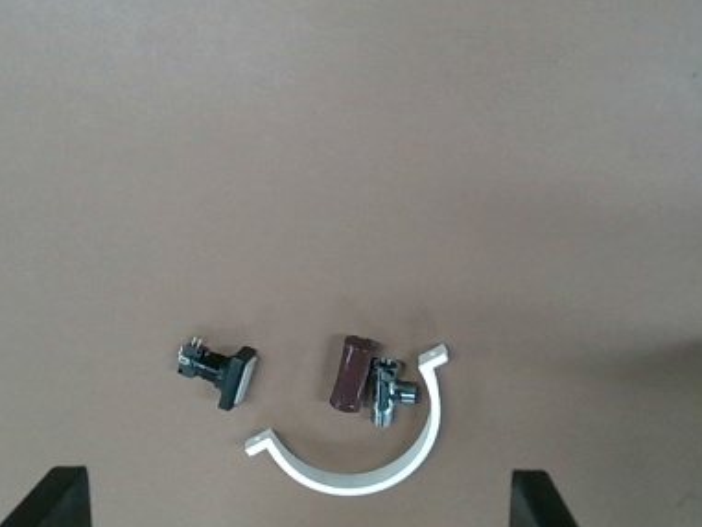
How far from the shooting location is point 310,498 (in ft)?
2.201

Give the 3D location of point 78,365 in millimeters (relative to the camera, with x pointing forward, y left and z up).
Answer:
(646, 247, -92)

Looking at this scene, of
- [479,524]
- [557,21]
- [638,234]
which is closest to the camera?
[557,21]

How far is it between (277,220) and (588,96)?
278 mm

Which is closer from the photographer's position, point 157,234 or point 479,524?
point 157,234

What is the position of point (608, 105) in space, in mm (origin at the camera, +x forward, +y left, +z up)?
(584, -212, 130)

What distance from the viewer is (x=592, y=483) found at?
2.176 feet

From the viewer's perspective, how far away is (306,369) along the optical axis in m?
0.643

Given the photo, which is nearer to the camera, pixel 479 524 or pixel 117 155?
pixel 117 155

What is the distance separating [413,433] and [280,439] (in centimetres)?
12.1

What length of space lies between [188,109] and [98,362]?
0.243 meters

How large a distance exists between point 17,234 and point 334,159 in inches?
11.23

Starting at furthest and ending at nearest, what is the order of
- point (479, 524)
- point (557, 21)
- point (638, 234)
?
point (479, 524) > point (638, 234) > point (557, 21)

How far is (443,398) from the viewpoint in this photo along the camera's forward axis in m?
0.646

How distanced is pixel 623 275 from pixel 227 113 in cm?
36.5

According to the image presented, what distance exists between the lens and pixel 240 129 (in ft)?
1.950

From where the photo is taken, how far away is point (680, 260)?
613 mm

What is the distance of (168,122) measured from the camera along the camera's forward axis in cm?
59.4

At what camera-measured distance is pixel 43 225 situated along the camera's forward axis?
0.617 m

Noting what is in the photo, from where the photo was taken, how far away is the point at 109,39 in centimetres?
57.9

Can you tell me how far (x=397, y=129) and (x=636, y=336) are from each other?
0.278 metres

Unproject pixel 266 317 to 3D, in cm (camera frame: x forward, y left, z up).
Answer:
(63.3, 7.5, -4.8)
